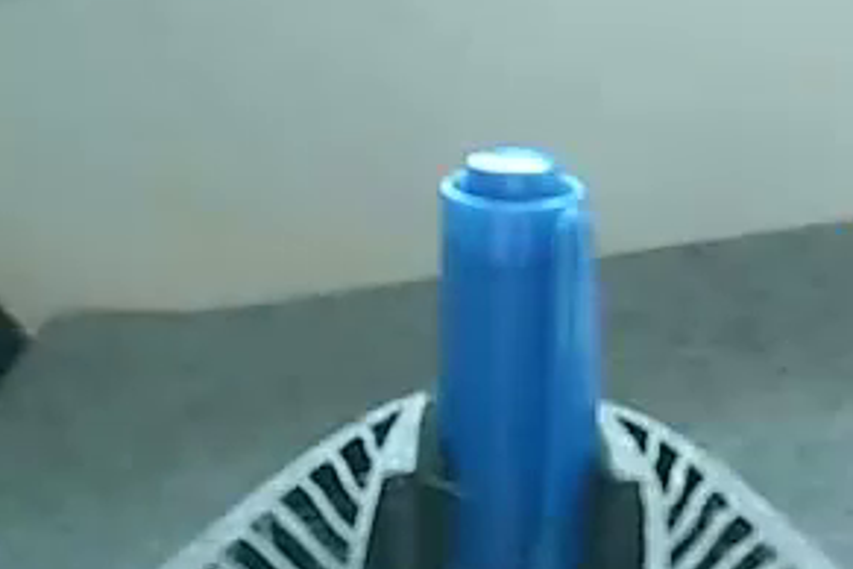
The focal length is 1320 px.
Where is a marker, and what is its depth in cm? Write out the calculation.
Position in the image: (517, 365)
Edges: (452, 519), (584, 519)
Size in the image = 584 - 452 = 132 px
Real size ≈ 1.2 cm
Distance = focal length * real size / size in the image = 1320 * 1.2 / 132 = 12.0 cm
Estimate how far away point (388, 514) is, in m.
0.118
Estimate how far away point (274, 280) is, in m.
0.706
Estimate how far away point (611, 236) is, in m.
0.612
